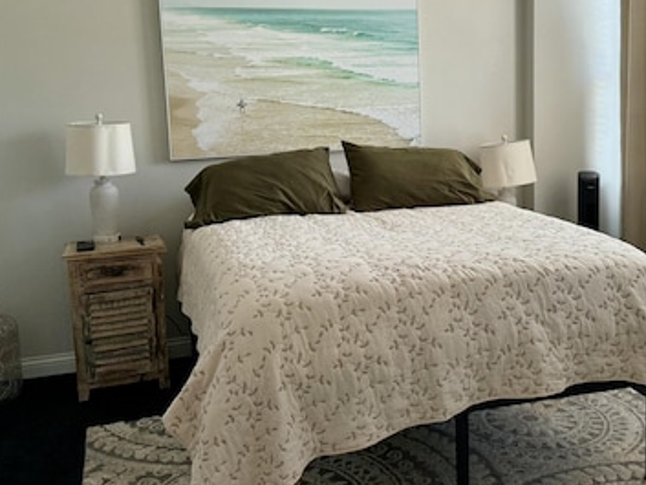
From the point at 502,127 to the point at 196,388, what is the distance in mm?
2812

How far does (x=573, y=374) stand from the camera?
255 centimetres

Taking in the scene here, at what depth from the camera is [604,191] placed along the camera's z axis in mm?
4552

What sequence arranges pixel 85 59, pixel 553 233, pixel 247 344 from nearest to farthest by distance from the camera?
pixel 247 344 → pixel 553 233 → pixel 85 59

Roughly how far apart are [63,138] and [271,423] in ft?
7.54

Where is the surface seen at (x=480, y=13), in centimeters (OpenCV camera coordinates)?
(93, -135, 433)

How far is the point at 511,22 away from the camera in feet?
14.4

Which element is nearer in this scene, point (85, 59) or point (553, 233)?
point (553, 233)

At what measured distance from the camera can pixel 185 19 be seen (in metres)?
3.92

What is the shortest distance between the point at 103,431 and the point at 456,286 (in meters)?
1.77

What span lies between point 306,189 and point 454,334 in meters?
1.55

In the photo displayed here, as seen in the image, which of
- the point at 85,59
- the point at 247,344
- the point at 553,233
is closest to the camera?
the point at 247,344

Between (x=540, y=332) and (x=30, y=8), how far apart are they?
290 centimetres

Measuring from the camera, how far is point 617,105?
4434 mm

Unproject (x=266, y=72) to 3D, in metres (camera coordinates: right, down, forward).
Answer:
(-0.30, -0.91, 4.06)

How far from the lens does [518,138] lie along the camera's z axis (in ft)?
14.9

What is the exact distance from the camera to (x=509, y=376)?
8.16ft

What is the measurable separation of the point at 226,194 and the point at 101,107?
2.74 ft

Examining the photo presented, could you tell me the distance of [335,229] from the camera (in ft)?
10.9

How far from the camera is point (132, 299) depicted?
3.75 m

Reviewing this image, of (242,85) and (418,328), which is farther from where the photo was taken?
(242,85)

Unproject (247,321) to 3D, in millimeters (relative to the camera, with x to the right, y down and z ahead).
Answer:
(-217, 229, 2312)

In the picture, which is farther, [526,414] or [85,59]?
[85,59]
